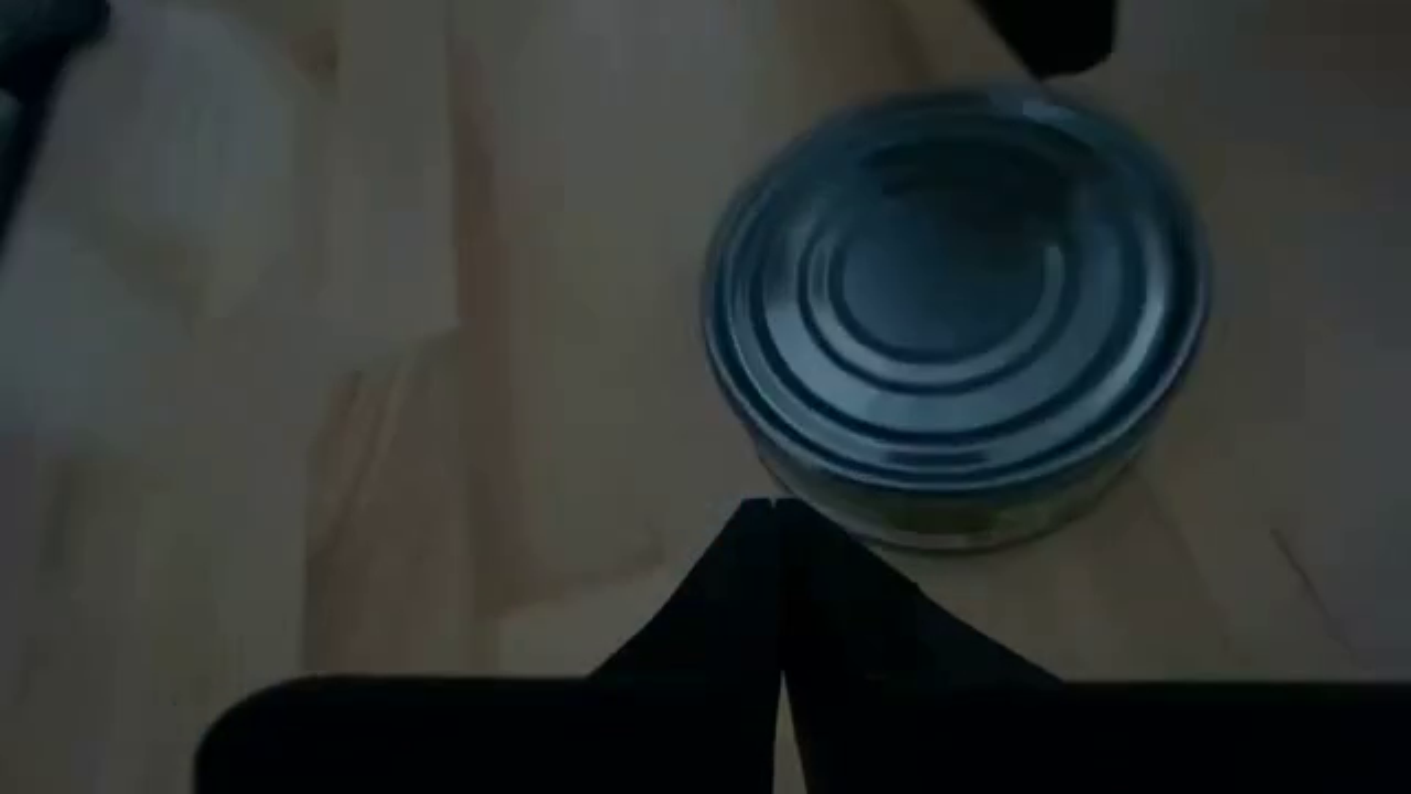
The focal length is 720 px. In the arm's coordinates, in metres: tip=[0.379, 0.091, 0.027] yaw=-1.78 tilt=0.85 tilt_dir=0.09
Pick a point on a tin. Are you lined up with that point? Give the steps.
Tin: pixel (957, 298)
Going straight down, the gripper lands at: (822, 567)
Error right in the image ~ 0.030 m
Error up in the image ~ 0.036 m
Image right, in the arm's axes = (cos(yaw), sin(yaw)) = (cos(-1.78), sin(-1.78)) = (-0.208, -0.978)
Image up, in the arm's axes = (-sin(yaw), cos(yaw)) = (0.978, -0.208)
Move = error right * image right + error up * image up = 0.030 * (-0.208, -0.978) + 0.036 * (0.978, -0.208) = (0.029, -0.037) m
Target = tip + move = (0.379, 0.091) + (0.029, -0.037) = (0.408, 0.054) m
Length of the move = sqrt(0.029**2 + (-0.037)**2) = 0.047 m
Lined up (within 0.02 m)? 0.047 >= 0.02, so no
